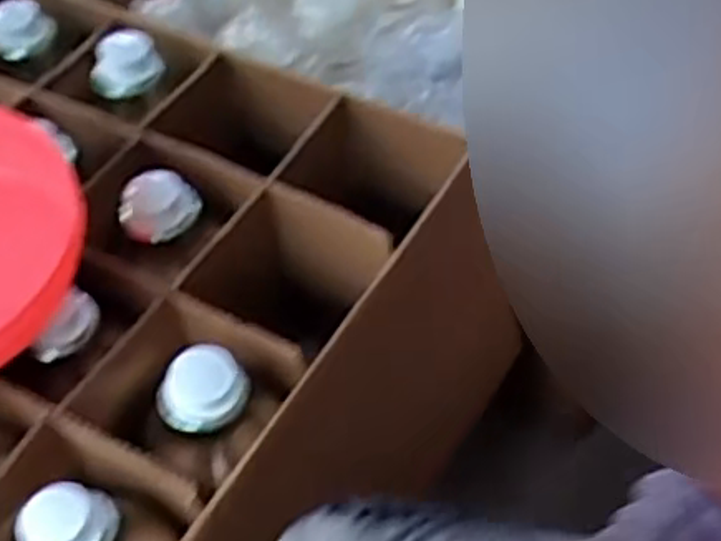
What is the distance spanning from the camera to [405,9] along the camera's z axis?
1.155 m

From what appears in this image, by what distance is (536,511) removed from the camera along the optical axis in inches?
38.01

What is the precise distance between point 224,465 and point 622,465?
553 millimetres

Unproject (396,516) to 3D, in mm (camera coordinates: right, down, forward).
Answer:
(19, 124, 459)

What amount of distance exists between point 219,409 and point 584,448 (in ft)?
1.679

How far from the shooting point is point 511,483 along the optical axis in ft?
3.111

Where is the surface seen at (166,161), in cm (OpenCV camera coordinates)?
(-14.9, -8.1, 75.1)

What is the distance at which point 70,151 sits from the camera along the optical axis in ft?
2.378

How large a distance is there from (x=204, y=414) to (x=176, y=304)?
89mm

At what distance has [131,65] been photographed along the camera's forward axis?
803 millimetres

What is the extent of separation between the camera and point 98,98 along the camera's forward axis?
0.809 meters

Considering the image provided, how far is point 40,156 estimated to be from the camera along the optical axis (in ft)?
2.198

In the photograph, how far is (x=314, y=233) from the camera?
70.8 centimetres

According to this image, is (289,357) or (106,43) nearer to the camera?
(289,357)

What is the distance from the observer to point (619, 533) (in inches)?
13.84

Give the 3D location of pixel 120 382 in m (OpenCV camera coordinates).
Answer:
(-0.154, 0.074, 0.608)

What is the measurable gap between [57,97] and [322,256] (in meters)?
0.252

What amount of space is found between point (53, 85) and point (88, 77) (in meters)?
0.029

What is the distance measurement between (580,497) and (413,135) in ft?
1.486
